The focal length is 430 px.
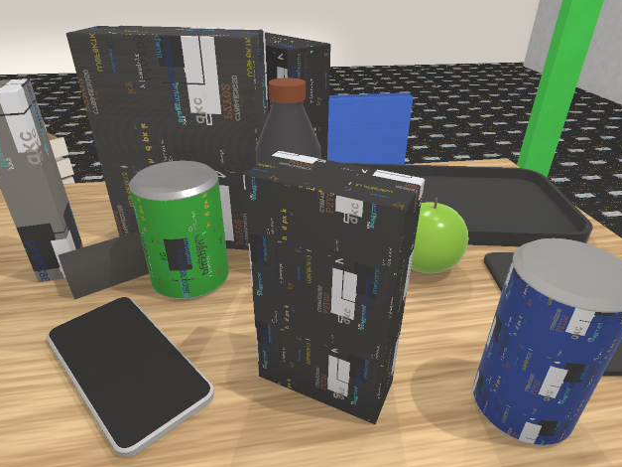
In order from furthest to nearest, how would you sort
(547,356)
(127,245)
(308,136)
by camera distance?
(127,245) > (308,136) > (547,356)

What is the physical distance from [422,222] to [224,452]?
253mm

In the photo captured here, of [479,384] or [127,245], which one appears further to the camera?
[127,245]

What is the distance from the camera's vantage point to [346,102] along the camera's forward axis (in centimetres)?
164.8

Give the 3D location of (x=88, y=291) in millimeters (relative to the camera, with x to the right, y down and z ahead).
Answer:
(-207, 54, 404)

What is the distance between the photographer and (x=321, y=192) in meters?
0.22

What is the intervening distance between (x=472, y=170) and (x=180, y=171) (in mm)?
429

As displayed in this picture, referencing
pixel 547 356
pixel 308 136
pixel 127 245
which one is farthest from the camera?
pixel 127 245

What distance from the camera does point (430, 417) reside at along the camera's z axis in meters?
0.30

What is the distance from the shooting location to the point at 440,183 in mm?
613

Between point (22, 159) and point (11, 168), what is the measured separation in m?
0.01

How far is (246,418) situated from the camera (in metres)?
0.30

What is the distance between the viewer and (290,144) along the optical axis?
13.99 inches

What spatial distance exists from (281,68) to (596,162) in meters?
2.65

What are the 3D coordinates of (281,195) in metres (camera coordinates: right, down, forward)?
(-0.016, -0.021, 0.235)

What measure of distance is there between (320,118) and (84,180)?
6.877ft

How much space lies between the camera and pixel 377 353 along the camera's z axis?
260 millimetres

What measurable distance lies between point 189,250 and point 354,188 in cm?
19.7

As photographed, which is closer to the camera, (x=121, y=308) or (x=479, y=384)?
(x=479, y=384)

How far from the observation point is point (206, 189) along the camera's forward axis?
35.7cm

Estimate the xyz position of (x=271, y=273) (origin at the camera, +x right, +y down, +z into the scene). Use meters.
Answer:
(-0.024, 0.025, 0.267)

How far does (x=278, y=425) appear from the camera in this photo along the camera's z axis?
0.29 metres
